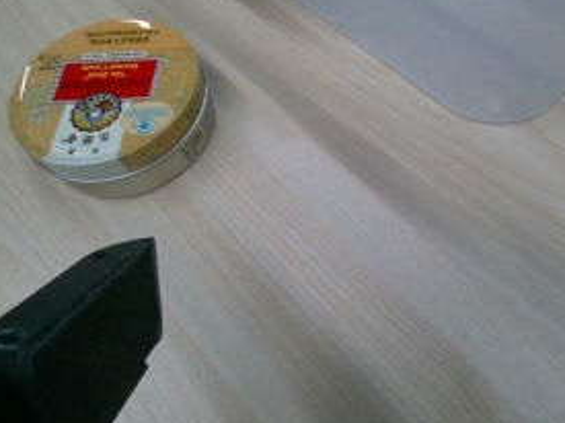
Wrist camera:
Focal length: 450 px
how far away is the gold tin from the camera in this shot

6.2 inches

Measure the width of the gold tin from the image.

2.6 inches

